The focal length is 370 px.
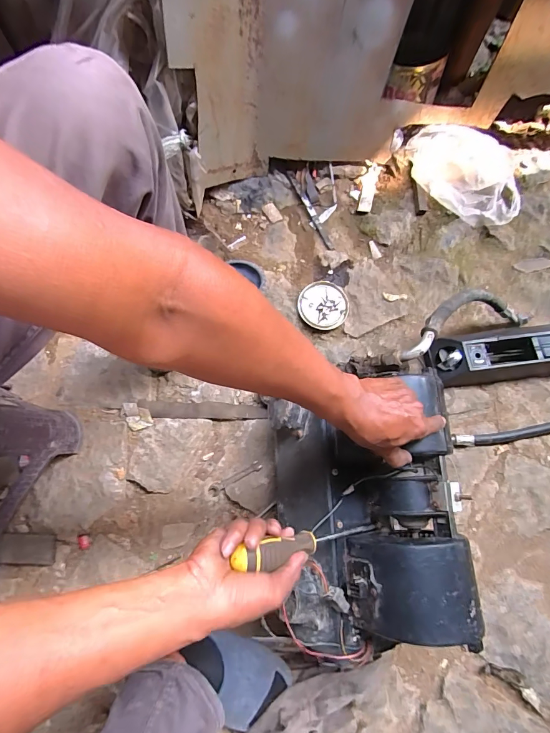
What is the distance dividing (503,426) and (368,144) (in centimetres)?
66.7

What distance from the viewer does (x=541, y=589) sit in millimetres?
659

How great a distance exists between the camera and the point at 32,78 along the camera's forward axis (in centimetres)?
25.2

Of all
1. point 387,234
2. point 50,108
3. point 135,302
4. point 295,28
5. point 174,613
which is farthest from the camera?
point 387,234

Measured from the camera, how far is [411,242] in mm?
821

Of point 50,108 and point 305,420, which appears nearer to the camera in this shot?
point 50,108

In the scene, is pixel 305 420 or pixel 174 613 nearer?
pixel 174 613

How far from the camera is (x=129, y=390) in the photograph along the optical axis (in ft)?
2.353

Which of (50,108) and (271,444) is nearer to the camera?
(50,108)

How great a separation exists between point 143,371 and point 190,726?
0.525 m

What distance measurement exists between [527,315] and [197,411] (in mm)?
693

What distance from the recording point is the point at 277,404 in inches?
22.92

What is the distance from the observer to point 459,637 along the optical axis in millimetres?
405

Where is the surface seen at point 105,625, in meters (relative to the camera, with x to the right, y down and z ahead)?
(-0.131, 0.200, 0.287)

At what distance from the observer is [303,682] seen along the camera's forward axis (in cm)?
58.8

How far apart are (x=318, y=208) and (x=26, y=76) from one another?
681mm

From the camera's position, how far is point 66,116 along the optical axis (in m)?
0.250

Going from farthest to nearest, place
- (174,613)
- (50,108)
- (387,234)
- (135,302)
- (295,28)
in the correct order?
1. (387,234)
2. (295,28)
3. (174,613)
4. (50,108)
5. (135,302)

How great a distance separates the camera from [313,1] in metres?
0.612

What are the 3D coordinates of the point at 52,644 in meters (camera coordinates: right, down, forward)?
(-0.158, 0.198, 0.265)

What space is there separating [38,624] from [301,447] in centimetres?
38.1

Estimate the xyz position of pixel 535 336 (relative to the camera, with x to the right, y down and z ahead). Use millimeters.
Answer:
(500, -58, 714)

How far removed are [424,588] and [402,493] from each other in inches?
4.18
